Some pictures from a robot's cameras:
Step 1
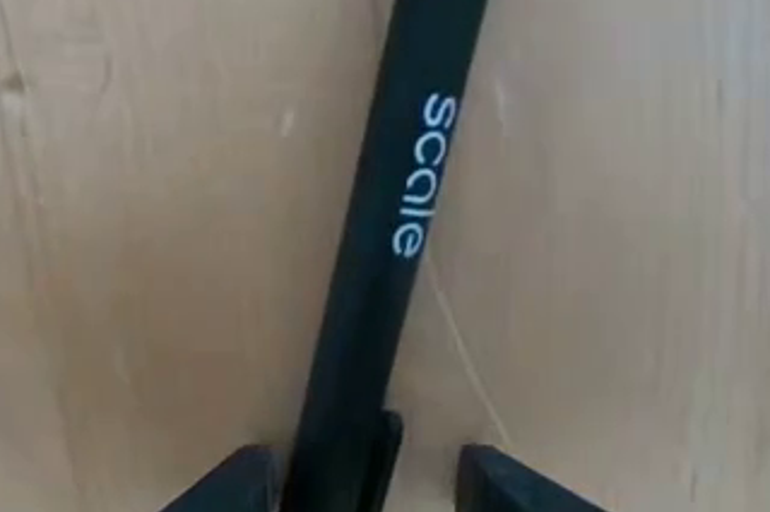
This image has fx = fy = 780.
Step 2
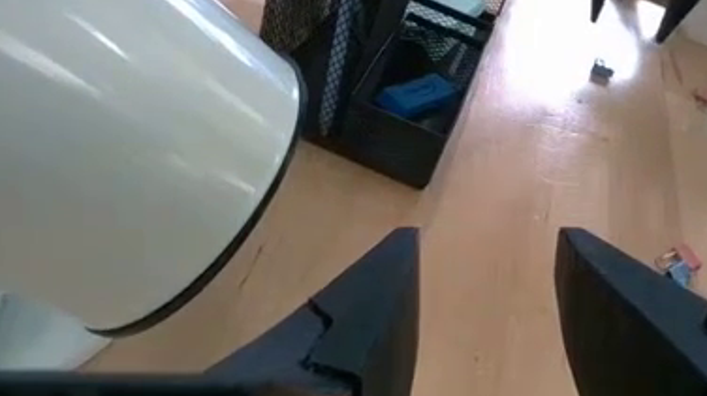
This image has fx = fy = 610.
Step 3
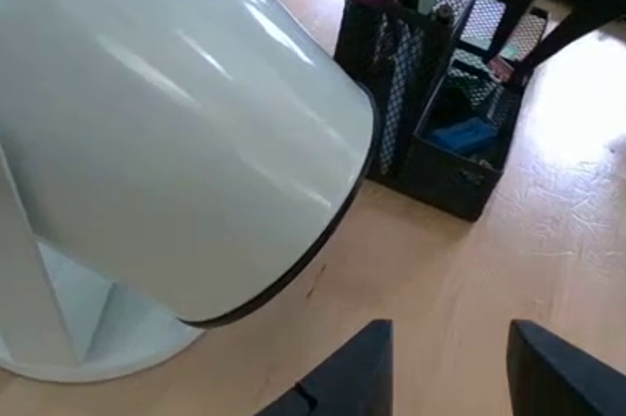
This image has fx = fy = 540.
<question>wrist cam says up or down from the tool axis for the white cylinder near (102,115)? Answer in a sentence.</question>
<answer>In image space, the end effector points at the white cylinder near (102,115) after moving up.</answer>
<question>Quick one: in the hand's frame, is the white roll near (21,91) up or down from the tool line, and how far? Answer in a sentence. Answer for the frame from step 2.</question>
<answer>The TCP, moving up or down in the tool frame to center on the white roll near (21,91), needs to go 0.023 m up.</answer>
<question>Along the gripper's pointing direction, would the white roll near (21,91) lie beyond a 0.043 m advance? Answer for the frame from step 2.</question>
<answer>No.</answer>
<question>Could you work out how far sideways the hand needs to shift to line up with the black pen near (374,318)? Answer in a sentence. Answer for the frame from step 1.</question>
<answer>For the fingers to line up with the black pen near (374,318), the hand should shift 0.002 m right.</answer>
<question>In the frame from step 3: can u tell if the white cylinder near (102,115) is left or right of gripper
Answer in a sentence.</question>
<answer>The white cylinder near (102,115) is positioned to the gripper's left.</answer>
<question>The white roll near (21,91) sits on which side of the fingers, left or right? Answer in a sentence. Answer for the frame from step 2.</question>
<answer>Relative to the gripper, the white roll near (21,91) is on the left.</answer>
